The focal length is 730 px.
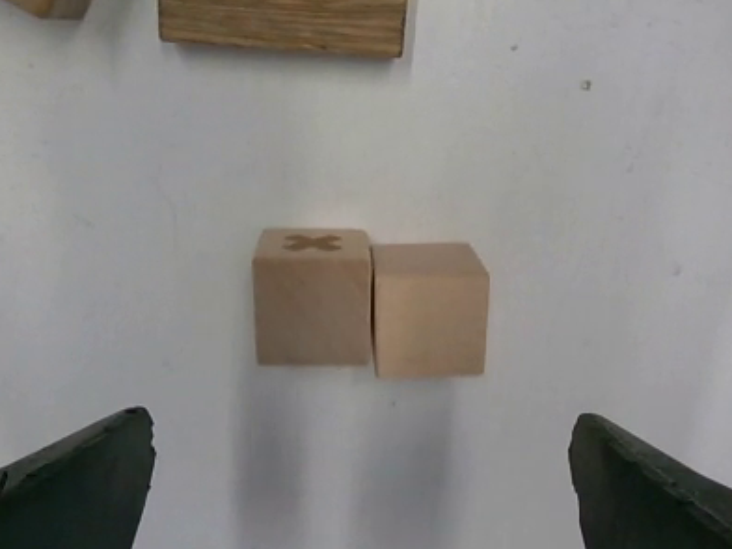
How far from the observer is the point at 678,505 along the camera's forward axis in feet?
0.298

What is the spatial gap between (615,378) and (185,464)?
0.143 meters

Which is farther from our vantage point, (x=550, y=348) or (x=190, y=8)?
(x=550, y=348)

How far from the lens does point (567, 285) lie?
0.222 m

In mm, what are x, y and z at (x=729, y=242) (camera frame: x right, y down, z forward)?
(110, -10, 220)

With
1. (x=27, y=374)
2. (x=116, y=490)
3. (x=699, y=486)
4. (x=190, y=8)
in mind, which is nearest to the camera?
(x=699, y=486)

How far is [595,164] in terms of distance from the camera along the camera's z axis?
0.210 metres

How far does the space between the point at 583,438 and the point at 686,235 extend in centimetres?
10.8

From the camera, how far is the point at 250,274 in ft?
0.709

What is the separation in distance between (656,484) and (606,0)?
0.468 feet

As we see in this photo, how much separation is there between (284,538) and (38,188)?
13.6 cm

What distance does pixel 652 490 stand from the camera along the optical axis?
0.099 m

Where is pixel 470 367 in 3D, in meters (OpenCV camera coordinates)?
(0.028, 0.025, 0.196)

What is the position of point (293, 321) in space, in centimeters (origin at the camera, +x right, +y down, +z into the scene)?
(-1.9, 1.2, 19.0)

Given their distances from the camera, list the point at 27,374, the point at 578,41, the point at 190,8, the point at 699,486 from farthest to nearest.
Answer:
the point at 27,374, the point at 578,41, the point at 190,8, the point at 699,486

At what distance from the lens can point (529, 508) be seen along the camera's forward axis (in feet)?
0.812

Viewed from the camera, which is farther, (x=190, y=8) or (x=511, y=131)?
(x=511, y=131)

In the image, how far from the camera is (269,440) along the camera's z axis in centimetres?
23.4

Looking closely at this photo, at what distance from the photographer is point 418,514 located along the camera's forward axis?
0.807 ft

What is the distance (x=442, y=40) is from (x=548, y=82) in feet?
0.103

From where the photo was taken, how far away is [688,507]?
9.1cm

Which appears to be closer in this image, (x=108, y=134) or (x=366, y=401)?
(x=108, y=134)

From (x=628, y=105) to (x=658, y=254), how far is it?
46 millimetres
